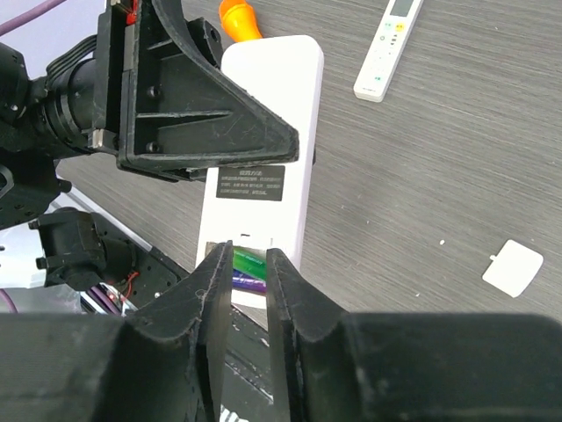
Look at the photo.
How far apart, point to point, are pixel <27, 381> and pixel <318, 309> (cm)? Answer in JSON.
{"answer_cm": 6.4}

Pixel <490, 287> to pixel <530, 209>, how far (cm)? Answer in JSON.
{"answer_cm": 8.9}

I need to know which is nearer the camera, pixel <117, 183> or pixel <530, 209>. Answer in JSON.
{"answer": "pixel <530, 209>"}

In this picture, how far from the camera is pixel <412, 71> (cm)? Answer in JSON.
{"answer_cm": 46.7}

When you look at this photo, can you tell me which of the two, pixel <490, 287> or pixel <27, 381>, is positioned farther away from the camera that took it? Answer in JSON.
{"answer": "pixel <490, 287>"}

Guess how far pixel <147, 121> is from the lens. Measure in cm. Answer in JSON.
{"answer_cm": 18.7}

